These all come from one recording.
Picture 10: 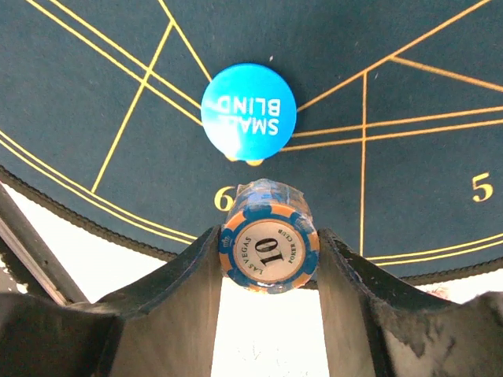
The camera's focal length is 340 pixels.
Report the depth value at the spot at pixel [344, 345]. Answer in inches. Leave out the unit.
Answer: 2.0
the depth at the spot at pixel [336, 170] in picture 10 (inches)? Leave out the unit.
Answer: 7.5
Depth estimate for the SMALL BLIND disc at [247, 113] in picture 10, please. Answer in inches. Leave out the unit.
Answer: 7.0
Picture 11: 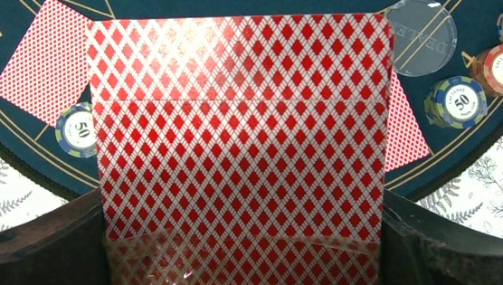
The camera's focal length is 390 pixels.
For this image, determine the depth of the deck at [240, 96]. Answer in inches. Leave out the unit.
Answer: 3.2
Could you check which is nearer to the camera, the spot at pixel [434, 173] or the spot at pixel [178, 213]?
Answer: spot at pixel [178, 213]
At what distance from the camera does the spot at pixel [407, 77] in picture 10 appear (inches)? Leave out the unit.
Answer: 6.7
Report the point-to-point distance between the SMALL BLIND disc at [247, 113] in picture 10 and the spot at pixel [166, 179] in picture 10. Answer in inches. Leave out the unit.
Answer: 2.5
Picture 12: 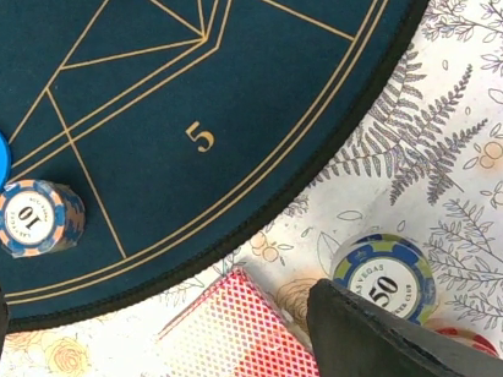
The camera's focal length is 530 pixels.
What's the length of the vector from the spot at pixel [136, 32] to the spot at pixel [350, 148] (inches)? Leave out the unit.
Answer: 5.2
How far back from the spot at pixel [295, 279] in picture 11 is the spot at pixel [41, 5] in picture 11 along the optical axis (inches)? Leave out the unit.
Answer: 8.3
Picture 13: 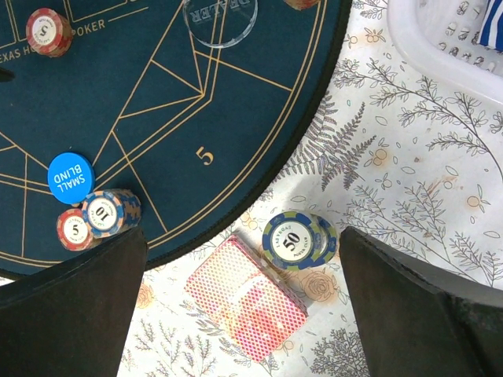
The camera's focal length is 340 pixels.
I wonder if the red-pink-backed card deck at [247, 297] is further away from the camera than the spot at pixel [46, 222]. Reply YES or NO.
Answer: NO
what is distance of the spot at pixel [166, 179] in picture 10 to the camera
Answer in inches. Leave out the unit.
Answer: 7.9
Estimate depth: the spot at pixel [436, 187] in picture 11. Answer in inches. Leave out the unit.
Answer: 12.7
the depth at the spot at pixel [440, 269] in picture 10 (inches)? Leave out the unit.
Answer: 8.1
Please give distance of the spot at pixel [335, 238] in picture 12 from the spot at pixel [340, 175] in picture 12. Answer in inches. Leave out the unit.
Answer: 1.3
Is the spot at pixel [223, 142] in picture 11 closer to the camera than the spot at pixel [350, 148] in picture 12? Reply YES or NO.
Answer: YES
